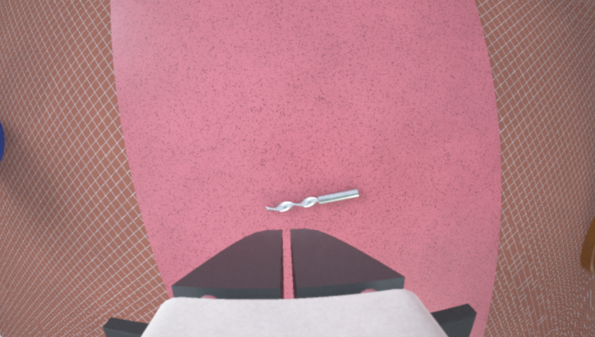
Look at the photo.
[request] What's the range from the camera to point [460, 212] in inches? No need to be exact.
[reply] ~9 inches
[request] Is point [74, 154] at less than 3.3 inches from the camera? Return a boolean.
[reply] False
[request] Estimate depth: point [78, 145]. In inches, please. No need to be exact.
[reply] ~8 inches
[request] Distance from point [460, 212] to point [310, 27] in inches? No need to be exact.
[reply] ~8 inches
[request] What's the distance to point [5, 258] from the camera position in inches? No need to be exact.
[reply] ~9 inches
[request] Say the depth of point [391, 106]. In inches, please. No need to be exact.
[reply] ~8 inches
[request] How far back from the lens is point [310, 27] in inches? No need to be exact.
[reply] ~8 inches
[request] I want to know how far point [426, 281] is from the camera. In inches, please. No need to be exact.
[reply] ~9 inches
